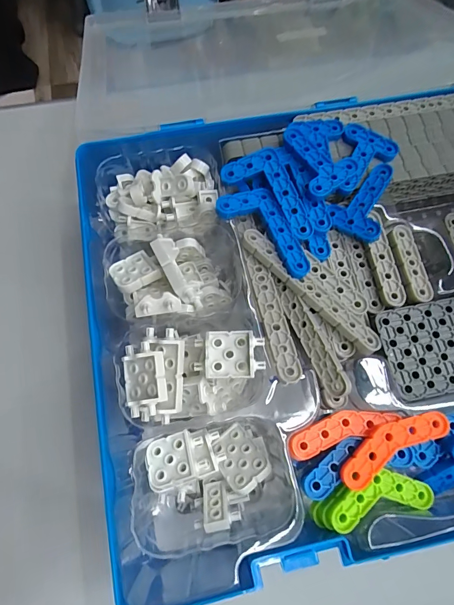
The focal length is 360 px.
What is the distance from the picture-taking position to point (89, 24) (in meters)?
0.391

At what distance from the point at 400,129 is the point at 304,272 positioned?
13.0 cm

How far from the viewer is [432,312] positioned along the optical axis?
0.676 ft

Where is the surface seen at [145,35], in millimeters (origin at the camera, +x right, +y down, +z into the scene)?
(-90, -296, 400)

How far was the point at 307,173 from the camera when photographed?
22.3 cm

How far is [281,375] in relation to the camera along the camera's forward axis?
18.8 centimetres

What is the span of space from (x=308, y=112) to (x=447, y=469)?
232 millimetres

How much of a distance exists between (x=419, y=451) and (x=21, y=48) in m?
1.457

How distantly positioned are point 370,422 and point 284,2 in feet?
1.485

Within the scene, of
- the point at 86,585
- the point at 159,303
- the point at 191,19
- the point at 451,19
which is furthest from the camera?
the point at 451,19

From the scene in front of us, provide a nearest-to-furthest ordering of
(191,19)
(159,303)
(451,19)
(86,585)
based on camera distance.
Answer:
(159,303) < (86,585) < (191,19) < (451,19)

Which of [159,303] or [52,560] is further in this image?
[52,560]

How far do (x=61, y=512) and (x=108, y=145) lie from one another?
0.241 metres

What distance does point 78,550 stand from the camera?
22.7 centimetres

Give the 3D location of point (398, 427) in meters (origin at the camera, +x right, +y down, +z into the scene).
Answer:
(0.086, 0.063, 0.180)

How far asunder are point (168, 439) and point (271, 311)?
9.3 cm

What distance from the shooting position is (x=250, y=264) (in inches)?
8.46

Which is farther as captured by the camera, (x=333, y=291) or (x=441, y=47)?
(x=441, y=47)

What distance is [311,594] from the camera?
22.3cm

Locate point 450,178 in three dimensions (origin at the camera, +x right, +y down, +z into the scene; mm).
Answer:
(150, -84, 242)

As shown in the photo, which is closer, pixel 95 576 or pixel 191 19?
pixel 95 576

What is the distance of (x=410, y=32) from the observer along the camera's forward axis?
46.2 cm

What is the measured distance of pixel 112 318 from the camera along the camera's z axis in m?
0.198
